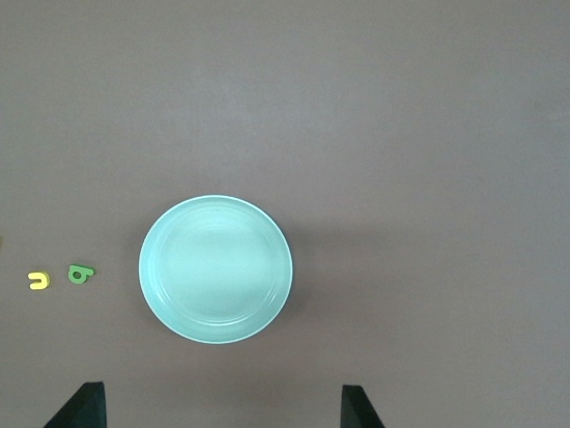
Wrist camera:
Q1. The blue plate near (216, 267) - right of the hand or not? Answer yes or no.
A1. no

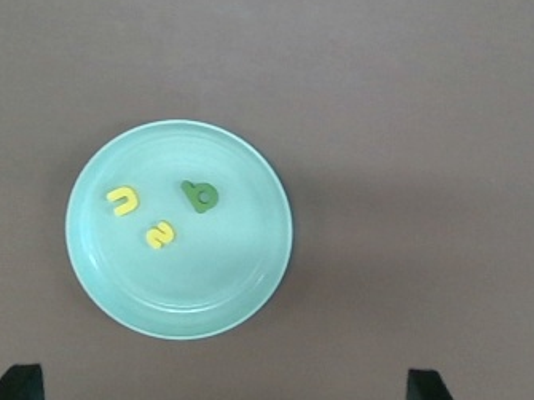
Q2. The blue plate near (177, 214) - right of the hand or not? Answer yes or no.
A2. no

